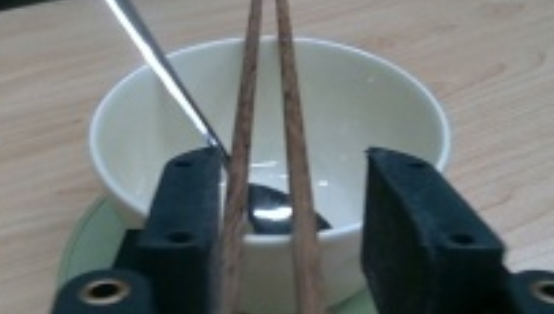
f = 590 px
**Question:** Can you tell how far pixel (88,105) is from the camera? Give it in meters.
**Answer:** 0.34

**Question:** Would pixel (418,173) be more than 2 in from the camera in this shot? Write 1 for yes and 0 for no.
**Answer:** 1

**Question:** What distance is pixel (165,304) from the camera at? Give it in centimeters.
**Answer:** 8

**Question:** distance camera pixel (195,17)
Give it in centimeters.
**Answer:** 43

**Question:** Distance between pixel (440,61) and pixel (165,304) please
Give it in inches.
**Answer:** 13

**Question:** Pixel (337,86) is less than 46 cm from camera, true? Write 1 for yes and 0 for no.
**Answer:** 1

